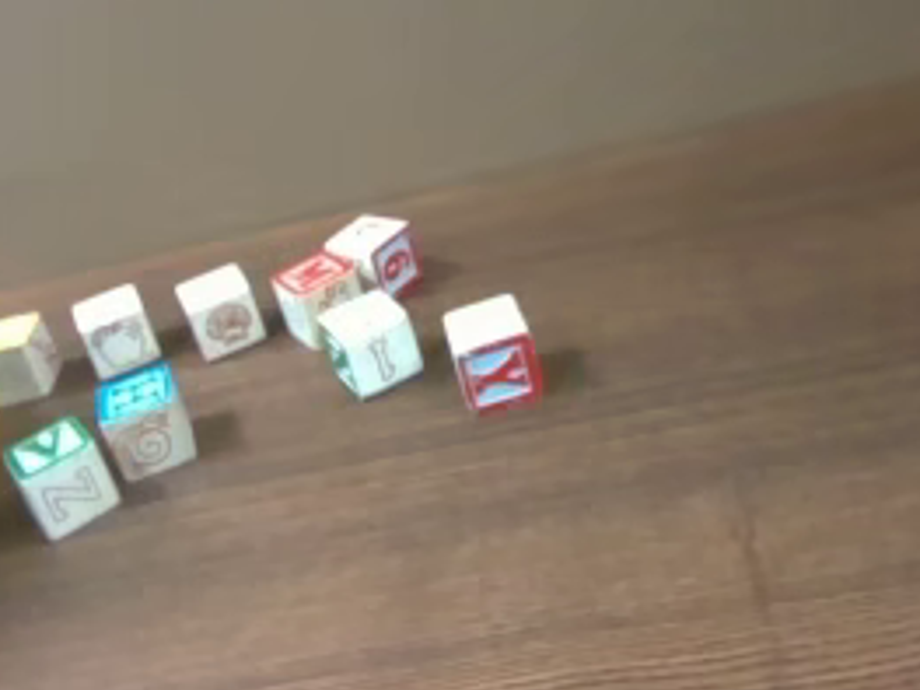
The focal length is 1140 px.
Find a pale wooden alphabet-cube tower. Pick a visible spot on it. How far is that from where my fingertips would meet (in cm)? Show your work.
Where the fingertips would meet: at (465, 614), depth ≈ 9.5 cm
Pale wooden alphabet-cube tower: at (365, 327), depth ≈ 46.3 cm
Ahead = object depth − fingertip depth = 46.3 − 9.5 = 36.8 cm
Right of the fingertips ≈ -4.2 cm
Down from the fingertips ≈ 1.8 cm
Total distance = √(ahead² + right² + down²) = √(36.8² + (-4.2)² + 1.8²) = 37.1 cm
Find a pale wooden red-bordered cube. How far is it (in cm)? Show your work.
Position in the image: (491, 341)
Edge pixels: (479, 306), (509, 406)
Apparent size = √((509 − 479)² + (406 − 306)²) = 104 px
Real size ≈ 4.1 cm
Distance from the camera = focal length × real size / apparent size = 1140 × 4.1 / 104 = 44.9 cm
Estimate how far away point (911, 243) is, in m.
0.474
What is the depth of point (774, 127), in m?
0.610
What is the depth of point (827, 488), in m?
0.359
